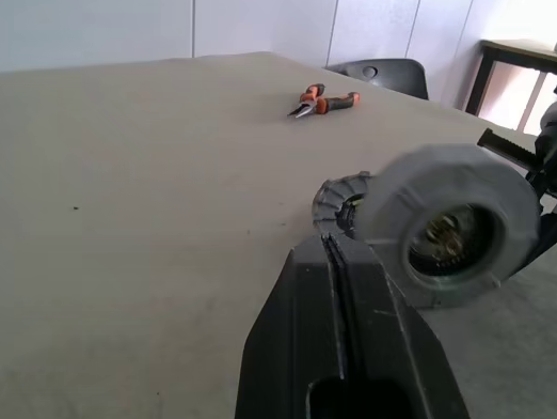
Point <490, 267> has a depth from the camera of 0.212 m.
Point <155, 400> has a depth from the camera of 0.179 m.
Point <525, 339> has a depth from the camera of 0.231 m.
Point <286, 268> has a depth from the camera of 0.079 m.
Point <351, 213> has a depth from the camera of 0.256 m.
Point <332, 50> has a depth from the camera of 1.019 m.
Point <237, 181> has a depth from the camera of 0.361 m.
